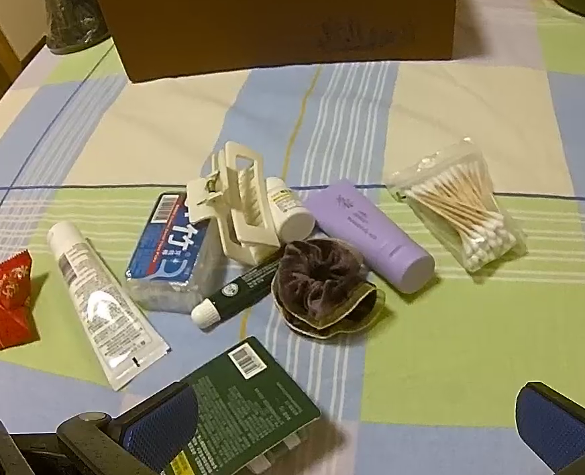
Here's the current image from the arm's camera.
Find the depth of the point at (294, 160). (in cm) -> 38cm.
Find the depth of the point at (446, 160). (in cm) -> 33cm.
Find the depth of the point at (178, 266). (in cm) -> 30cm.
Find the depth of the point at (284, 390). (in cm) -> 24cm.
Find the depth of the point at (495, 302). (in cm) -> 28cm.
